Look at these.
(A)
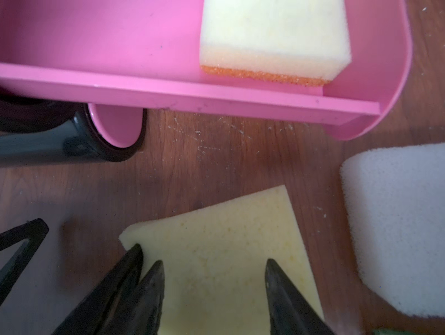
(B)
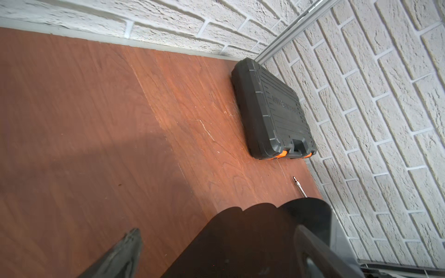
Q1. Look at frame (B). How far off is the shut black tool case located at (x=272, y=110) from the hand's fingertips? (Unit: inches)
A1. It's 15.0 in.

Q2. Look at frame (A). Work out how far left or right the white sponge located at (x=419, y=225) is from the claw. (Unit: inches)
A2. Estimate: 3.8 in right.

